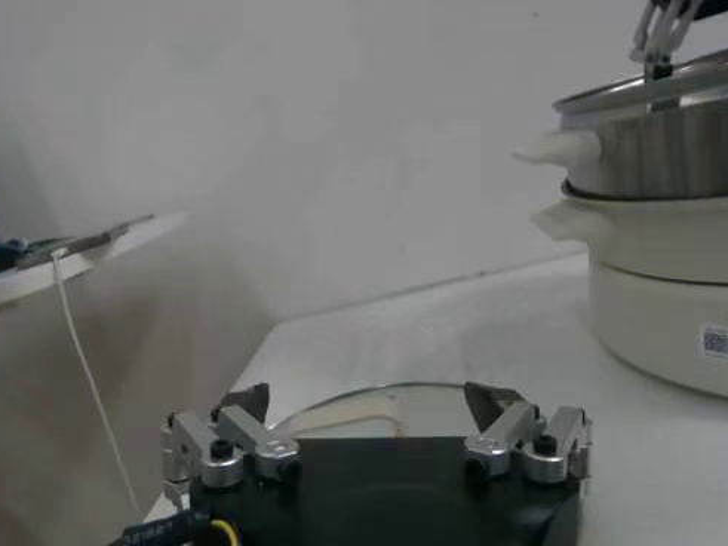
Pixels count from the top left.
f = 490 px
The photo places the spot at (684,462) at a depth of 302 mm.
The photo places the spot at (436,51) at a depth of 647 mm.
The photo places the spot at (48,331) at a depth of 838 mm.
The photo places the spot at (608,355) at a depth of 434 mm.
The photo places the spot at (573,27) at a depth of 627 mm.
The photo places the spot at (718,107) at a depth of 274 mm.
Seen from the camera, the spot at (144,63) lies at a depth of 676 mm.
